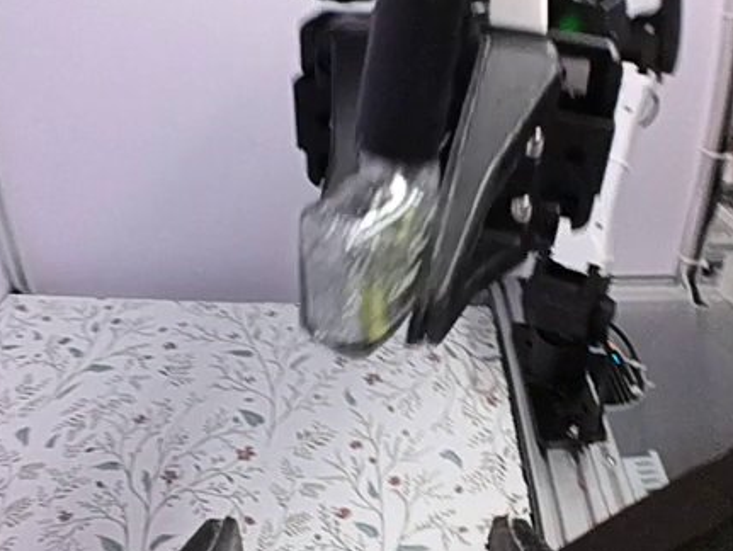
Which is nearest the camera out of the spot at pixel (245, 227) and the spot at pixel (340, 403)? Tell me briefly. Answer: The spot at pixel (340, 403), by the look of it.
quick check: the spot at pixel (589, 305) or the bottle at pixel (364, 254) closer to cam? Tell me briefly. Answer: The bottle at pixel (364, 254), by the look of it.
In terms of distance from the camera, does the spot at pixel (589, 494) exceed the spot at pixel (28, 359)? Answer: no
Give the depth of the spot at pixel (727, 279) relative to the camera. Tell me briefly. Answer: It's roughly 71.3cm from the lens.
